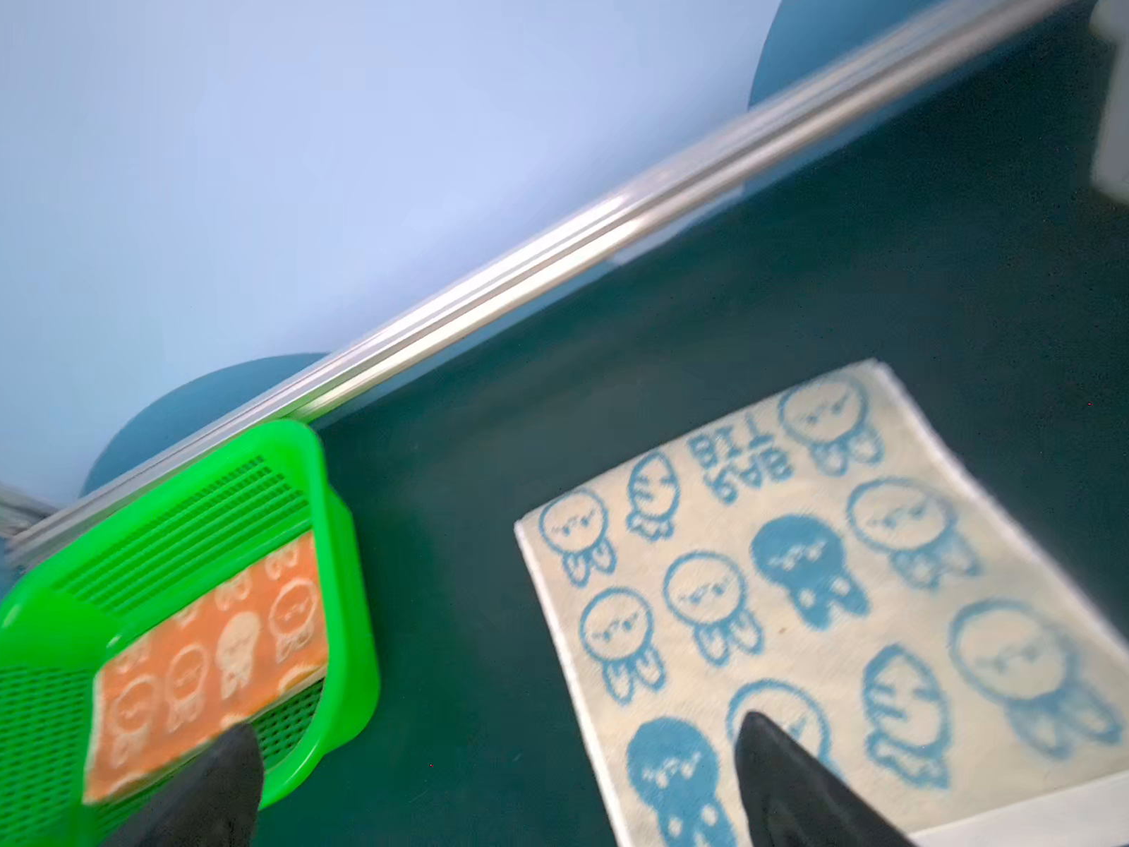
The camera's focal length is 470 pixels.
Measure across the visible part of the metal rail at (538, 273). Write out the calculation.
Actual size ~ 4.1 cm
Edge pixels: (522, 245), (547, 290)
Apparent size = sqrt((547 - 522)**2 + (290 - 245)**2) = 51 px
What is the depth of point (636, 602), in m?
0.31
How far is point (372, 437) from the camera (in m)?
0.47
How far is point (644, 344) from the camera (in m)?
0.40
